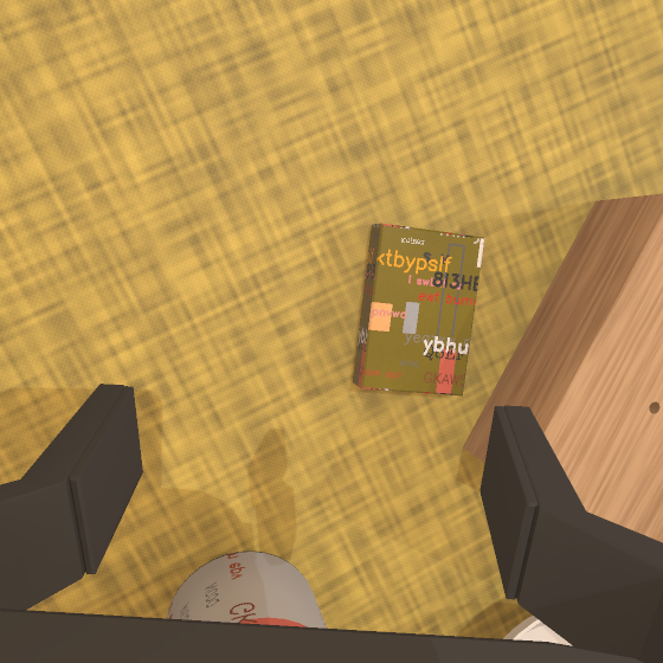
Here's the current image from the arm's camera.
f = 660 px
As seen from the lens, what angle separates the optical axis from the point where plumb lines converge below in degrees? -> 15
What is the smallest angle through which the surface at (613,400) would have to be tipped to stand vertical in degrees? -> 90
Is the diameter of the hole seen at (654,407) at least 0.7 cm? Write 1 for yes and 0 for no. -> 0
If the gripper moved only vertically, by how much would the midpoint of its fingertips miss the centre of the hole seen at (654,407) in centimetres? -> 16.7
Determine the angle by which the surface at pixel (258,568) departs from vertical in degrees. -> 0
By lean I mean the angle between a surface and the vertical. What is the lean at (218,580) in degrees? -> 0
